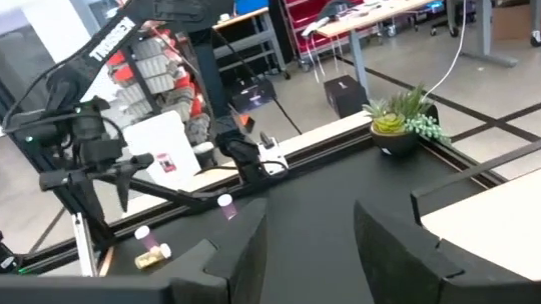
Give me the range from the camera to the spot at pixel (427, 145).
=> 0.7 metres.
what is distance of the spot at pixel (84, 29) to the camera
=> 4.4 metres.
how far is the spot at pixel (21, 9) from the spot at pixel (131, 210) in real life
=> 4.8 metres.
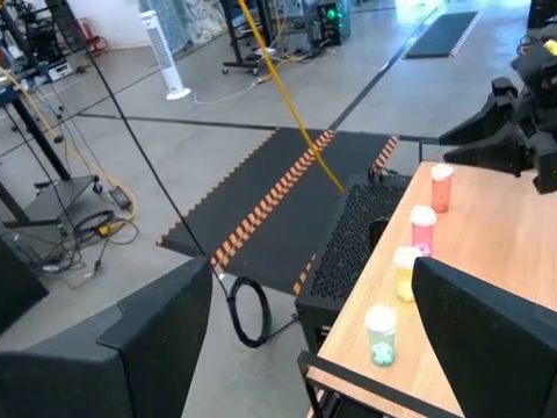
Give me the range from the camera to the spot at pixel (185, 259).
=> 2.1 metres.
what is distance of the spot at pixel (269, 203) to the camera
=> 2.3 metres.
how far is the spot at pixel (267, 288) from the spot at pixel (381, 143) in real life
=> 1.4 metres.
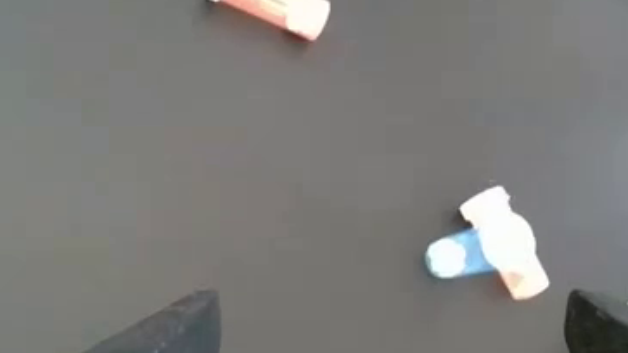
Give me the range from the camera to the spot at pixel (412, 132).
=> 0.3 metres.
what is distance of the spot at pixel (556, 277) to the camera
=> 0.3 metres.
how far is the spot at pixel (139, 296) from the spot at pixel (412, 132) in real life
=> 0.2 metres.
